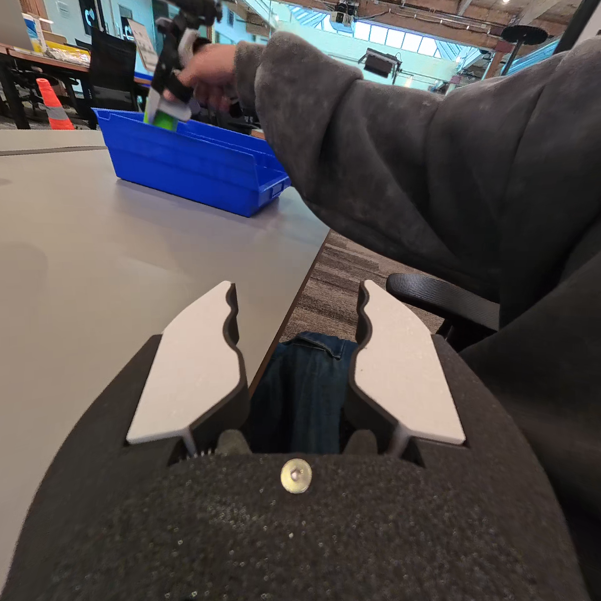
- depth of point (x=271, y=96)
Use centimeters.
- 30.9 centimeters.
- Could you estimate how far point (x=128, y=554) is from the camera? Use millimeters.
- Depth: 40 millimeters.
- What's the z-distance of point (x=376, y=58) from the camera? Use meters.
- Close to 2.096 meters.
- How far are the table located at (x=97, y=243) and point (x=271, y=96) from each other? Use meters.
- They're about 0.272 meters apart.
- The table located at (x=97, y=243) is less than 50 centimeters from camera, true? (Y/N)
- Y
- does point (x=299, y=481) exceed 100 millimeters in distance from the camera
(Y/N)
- N
